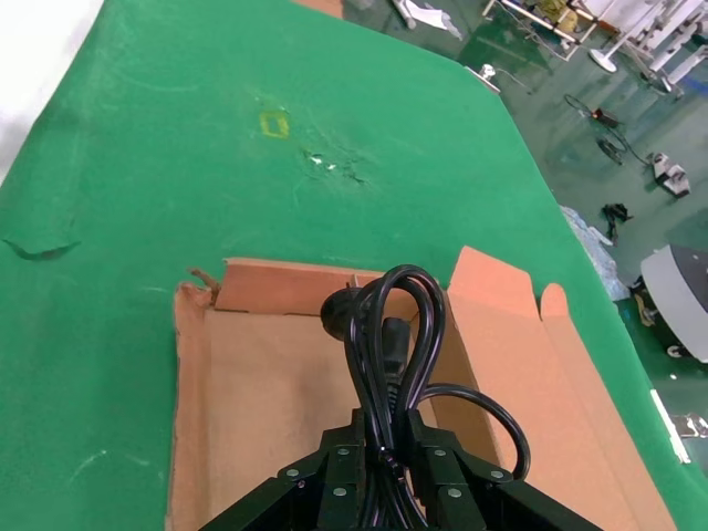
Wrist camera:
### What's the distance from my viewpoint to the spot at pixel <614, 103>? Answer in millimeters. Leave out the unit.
3901

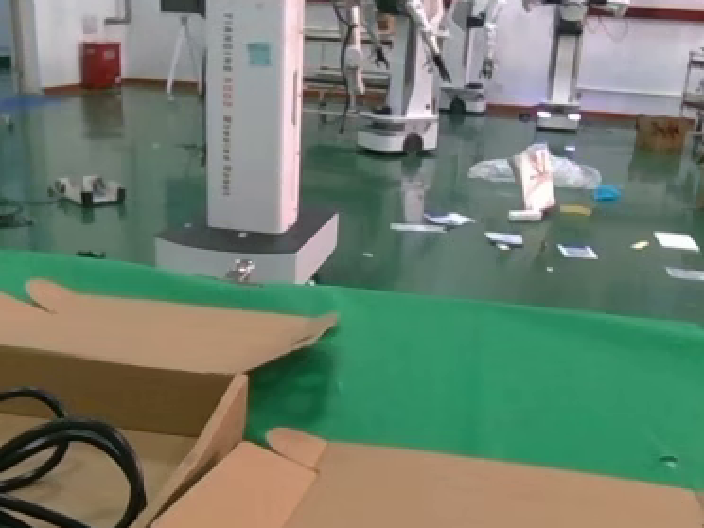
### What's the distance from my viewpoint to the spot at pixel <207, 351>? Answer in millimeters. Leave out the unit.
562

